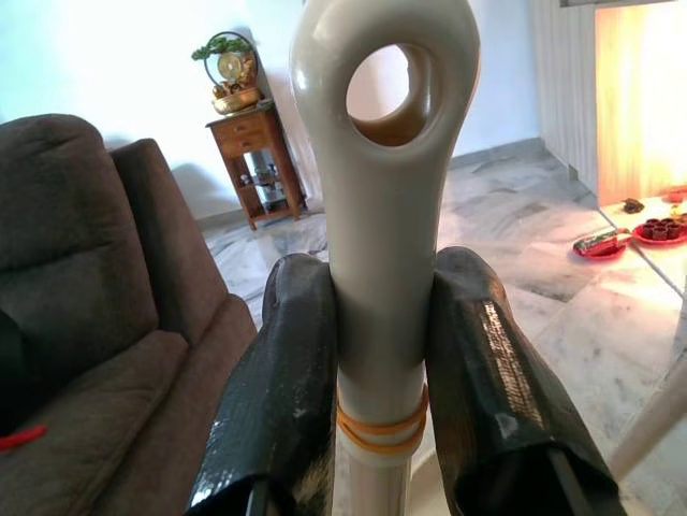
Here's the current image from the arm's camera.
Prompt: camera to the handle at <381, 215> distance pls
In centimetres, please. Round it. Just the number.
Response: 7

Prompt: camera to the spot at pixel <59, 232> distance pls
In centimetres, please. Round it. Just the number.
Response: 72

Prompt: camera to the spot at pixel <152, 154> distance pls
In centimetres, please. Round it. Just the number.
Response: 80

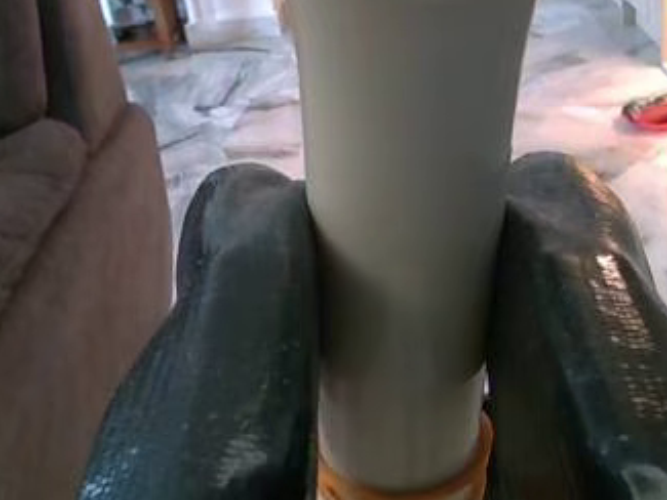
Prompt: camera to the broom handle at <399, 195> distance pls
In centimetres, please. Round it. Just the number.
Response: 8

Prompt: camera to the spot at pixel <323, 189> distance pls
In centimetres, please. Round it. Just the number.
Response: 8

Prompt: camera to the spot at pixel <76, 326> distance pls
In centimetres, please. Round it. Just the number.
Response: 89

